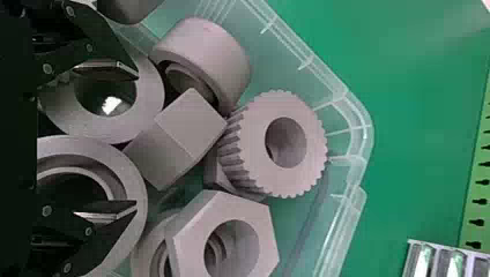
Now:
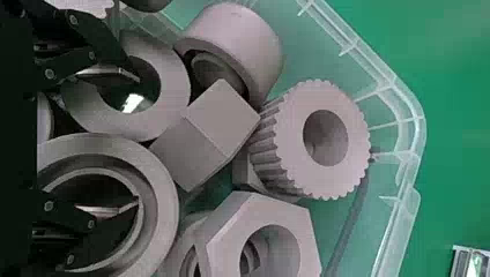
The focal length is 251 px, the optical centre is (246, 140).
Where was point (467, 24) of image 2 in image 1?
[427, 38]
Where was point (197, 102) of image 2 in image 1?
[169, 108]
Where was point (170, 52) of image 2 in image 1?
[146, 61]
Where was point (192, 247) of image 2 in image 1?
[163, 241]
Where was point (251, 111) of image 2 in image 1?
[218, 117]
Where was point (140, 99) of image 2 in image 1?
[116, 103]
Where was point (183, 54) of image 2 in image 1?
[157, 64]
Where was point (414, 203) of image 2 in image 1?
[360, 200]
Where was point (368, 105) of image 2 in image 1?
[324, 114]
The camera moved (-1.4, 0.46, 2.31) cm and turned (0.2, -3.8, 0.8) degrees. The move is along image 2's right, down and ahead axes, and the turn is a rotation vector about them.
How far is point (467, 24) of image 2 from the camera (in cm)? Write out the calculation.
Match in image 1: (427, 38)
Lens distortion: small
Without the rotation = (427, 38) rotated by (-0.2, 3.8, -0.8) degrees = (452, 31)
Disparity in x = 452 − 467 = -15 px
Pixels from centre = 452 − 246 = 206 px
Depth = (focal length × move right − pixels from centre × move ahead) / disparity = (251 × (-1.4) − 206 × 2.31) / (-15) = (-351.4 − 475.86) / (-15) = -827.26 / (-15) = 55.2 cm
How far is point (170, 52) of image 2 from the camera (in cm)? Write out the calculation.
Match in image 1: (146, 61)
Lens distortion: small
Without the rotation = (146, 61) rotated by (-0.2, 3.8, -0.8) degrees = (164, 65)
Disparity in y = 65 − 52 = 13 px
Pixels from centre = 65 − 140 = -75 px
Depth = (focal length × move down − pixels from centre × move ahead) / disparity = (251 × 0.46 − (-75) × 2.31) / 13 = (115.46 − (-173.25)) / 13 = 288.71 / 13 = 22.2 cm
